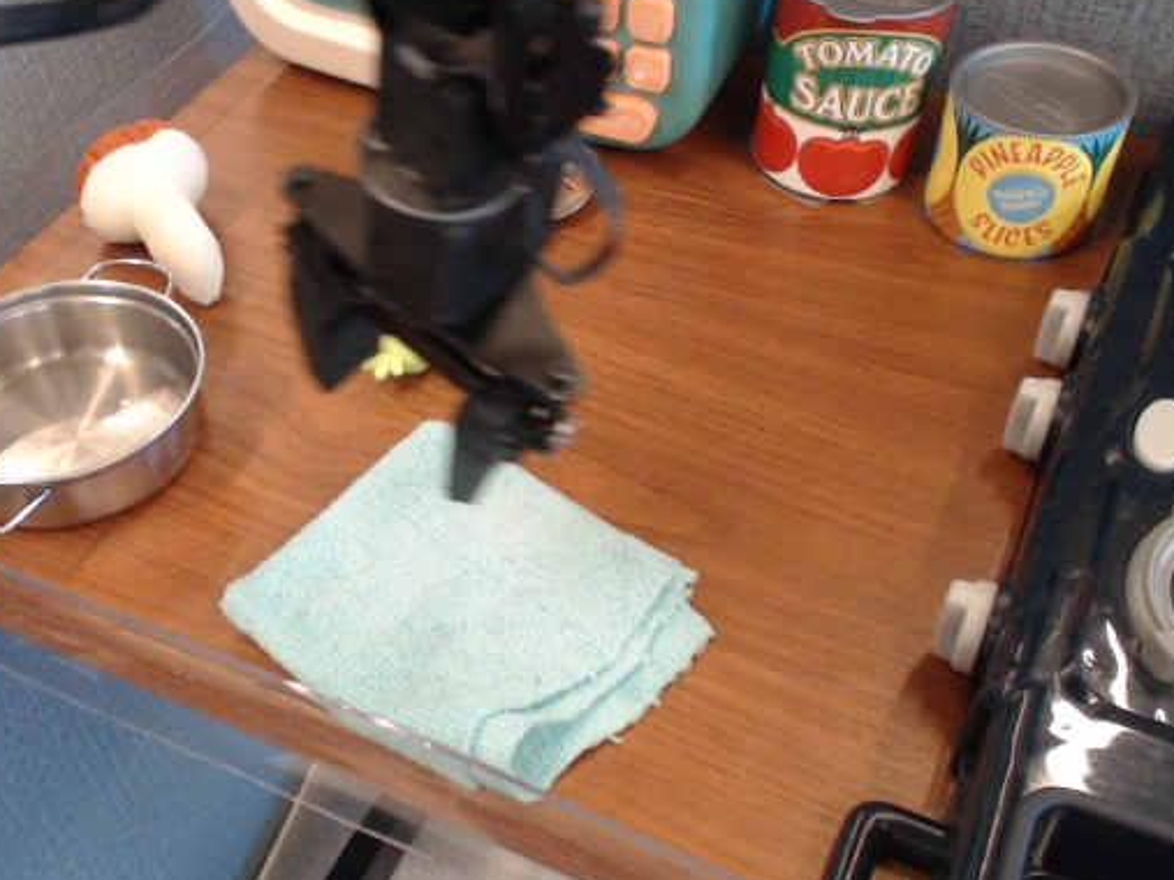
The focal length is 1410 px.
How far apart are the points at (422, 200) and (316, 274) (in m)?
0.07
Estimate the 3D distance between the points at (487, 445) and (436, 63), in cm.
11.1
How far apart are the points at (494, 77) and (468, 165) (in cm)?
3.3
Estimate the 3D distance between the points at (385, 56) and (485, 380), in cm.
9.8
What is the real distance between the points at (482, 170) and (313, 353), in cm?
11.0
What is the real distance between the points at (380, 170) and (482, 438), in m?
0.08
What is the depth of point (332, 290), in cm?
38.5
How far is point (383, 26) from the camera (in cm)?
29.9
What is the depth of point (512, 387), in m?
0.36
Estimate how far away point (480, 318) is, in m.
0.36
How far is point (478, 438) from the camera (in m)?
0.37
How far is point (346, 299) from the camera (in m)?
0.40
